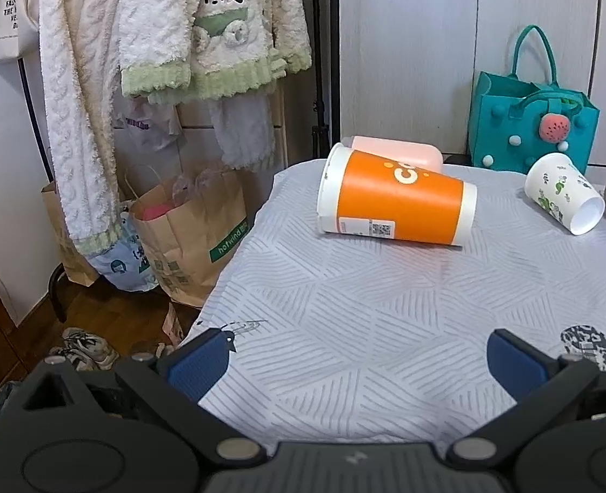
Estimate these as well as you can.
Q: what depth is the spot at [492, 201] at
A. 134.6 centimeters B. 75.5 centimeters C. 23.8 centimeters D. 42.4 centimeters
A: D
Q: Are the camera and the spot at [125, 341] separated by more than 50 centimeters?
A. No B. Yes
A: B
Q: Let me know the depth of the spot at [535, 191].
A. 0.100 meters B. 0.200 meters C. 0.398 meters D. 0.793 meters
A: C
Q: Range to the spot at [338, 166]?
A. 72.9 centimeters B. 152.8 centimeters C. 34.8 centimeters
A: C
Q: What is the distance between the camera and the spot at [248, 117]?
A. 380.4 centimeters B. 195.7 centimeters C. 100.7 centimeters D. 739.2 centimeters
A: C
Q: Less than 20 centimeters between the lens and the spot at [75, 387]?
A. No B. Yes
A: B
